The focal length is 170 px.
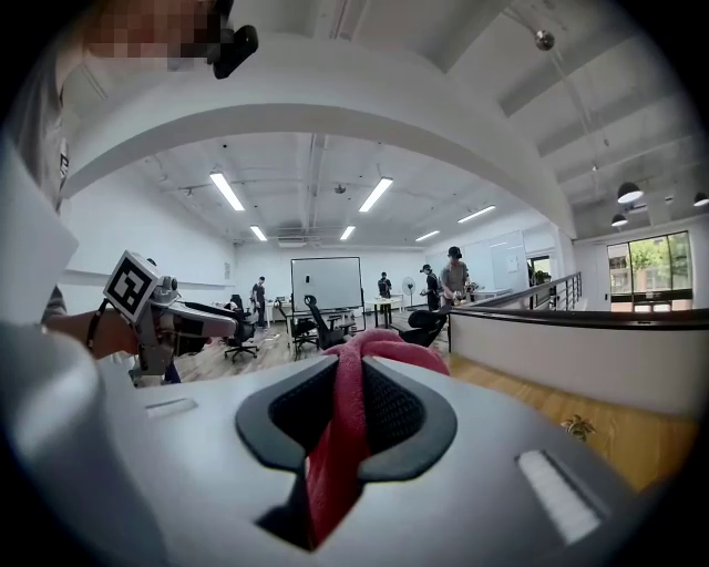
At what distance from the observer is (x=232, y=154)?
2117 millimetres

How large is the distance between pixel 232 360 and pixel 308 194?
399.4cm

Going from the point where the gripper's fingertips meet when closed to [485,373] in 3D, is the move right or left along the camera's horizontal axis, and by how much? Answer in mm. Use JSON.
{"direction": "right", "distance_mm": 600}

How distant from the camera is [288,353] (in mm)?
2967

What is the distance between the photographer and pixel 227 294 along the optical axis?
5.057 metres

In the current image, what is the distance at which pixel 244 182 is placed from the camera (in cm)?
284.1

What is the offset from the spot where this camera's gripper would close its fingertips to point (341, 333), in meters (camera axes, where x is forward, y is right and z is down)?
(2.268, -0.163, 0.782)

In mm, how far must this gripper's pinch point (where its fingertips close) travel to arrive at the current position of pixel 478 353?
938

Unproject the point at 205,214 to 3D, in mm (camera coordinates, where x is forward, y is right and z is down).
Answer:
(3531, -4055, -1727)

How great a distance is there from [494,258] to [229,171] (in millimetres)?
7276

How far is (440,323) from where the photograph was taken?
38.52 inches

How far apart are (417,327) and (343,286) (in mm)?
2052

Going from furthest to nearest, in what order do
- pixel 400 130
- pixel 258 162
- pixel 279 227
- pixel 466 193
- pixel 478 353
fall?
pixel 279 227 > pixel 466 193 > pixel 258 162 > pixel 400 130 > pixel 478 353

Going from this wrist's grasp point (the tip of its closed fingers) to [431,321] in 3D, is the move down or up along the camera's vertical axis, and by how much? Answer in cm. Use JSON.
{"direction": "down", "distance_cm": 23.0}

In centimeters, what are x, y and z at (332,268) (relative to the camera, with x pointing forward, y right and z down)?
(294.6, -36.3, -15.4)

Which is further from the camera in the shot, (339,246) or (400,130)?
(339,246)

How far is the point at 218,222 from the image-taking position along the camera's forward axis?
4.110 metres

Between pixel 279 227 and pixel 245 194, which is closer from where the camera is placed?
pixel 245 194

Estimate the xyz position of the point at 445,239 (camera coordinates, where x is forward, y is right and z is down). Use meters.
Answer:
(6.109, 3.710, -1.500)

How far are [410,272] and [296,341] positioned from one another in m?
4.991

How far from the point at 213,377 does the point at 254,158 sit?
3.727 meters

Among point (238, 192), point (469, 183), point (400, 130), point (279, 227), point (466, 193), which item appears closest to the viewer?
point (400, 130)

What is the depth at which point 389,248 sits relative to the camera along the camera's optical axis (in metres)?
6.250

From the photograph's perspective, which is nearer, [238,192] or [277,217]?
[238,192]

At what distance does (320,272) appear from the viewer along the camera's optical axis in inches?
113.62

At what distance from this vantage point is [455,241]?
5722mm

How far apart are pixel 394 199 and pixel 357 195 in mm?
1201
